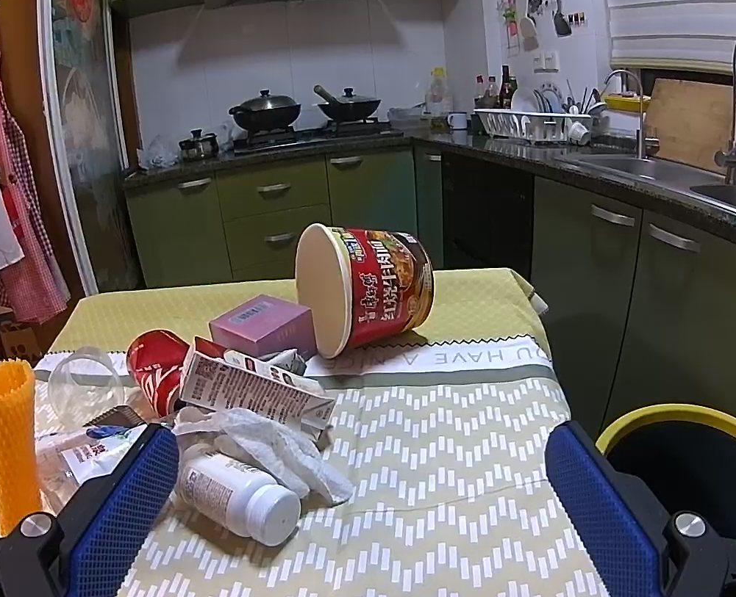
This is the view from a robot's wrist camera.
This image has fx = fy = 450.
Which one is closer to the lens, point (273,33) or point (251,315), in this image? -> Point (251,315)
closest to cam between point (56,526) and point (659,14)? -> Point (56,526)
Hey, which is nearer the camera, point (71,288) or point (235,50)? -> Point (71,288)
